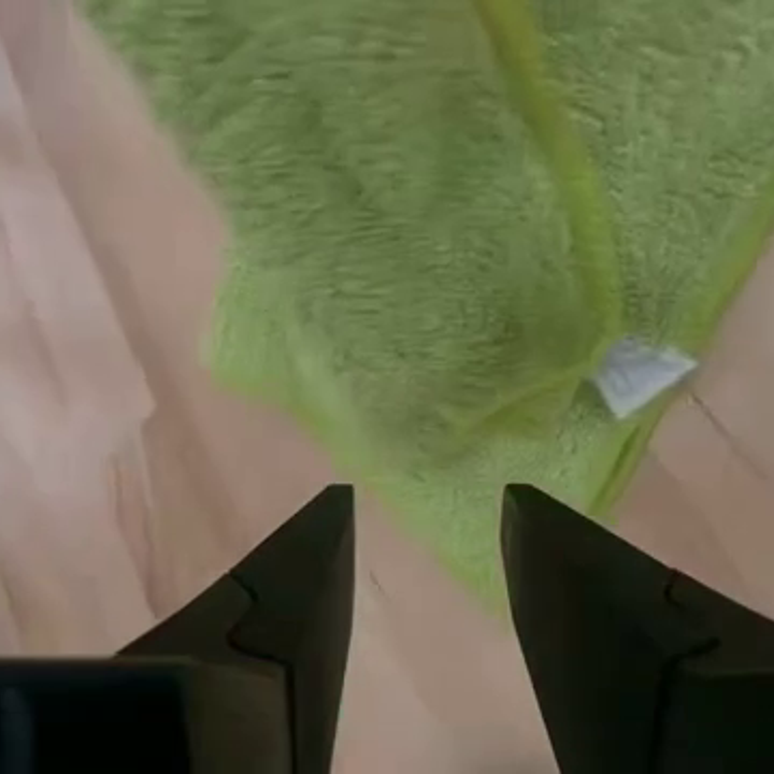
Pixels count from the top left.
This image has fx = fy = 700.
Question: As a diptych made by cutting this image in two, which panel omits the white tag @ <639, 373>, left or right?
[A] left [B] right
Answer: [A] left

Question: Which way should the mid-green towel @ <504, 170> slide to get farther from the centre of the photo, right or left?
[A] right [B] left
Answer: [A] right

